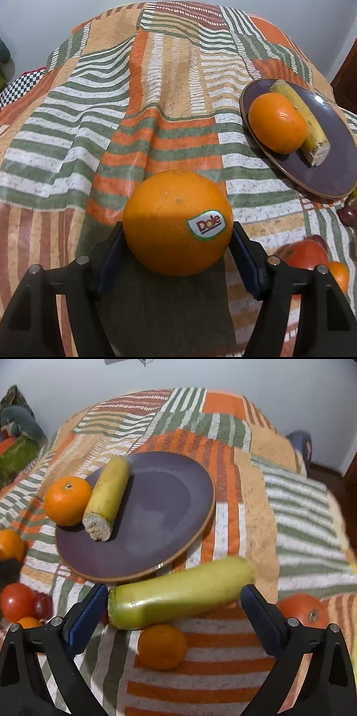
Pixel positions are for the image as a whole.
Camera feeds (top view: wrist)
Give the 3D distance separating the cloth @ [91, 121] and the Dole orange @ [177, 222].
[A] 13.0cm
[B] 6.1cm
A
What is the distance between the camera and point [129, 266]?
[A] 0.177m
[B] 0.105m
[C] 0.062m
B
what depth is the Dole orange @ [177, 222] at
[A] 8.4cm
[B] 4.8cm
A
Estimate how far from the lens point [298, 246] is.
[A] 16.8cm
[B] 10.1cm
B
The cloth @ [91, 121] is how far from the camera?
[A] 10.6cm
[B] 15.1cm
B
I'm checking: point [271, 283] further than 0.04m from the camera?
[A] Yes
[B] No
A
